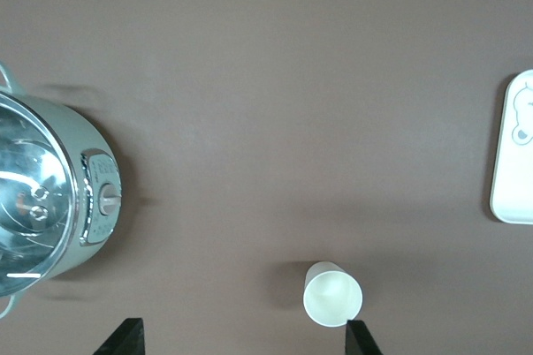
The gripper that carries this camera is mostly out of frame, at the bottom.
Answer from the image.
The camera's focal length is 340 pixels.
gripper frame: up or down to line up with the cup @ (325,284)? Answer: down
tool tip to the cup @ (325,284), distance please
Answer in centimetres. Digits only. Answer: 37.9
